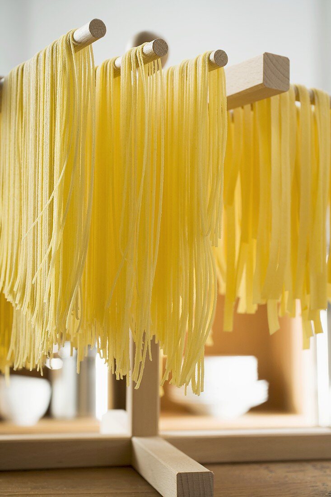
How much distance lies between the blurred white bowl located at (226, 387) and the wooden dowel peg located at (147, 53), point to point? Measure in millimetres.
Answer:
528 mm
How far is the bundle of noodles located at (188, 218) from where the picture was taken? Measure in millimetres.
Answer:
649 mm
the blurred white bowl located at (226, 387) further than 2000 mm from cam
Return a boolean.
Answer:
False
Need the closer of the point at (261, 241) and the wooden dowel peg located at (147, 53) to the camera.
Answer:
The wooden dowel peg located at (147, 53)
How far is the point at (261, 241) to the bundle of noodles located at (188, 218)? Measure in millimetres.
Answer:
131 mm
